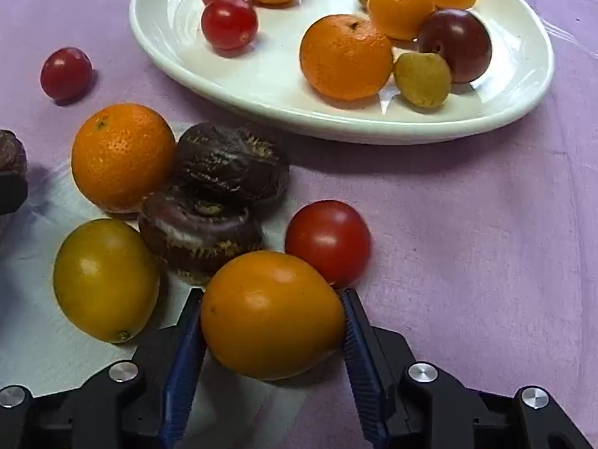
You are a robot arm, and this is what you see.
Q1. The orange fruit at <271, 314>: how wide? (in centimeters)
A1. Approximately 3.7 centimeters

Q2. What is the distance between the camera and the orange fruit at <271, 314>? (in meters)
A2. Approximately 0.093 meters

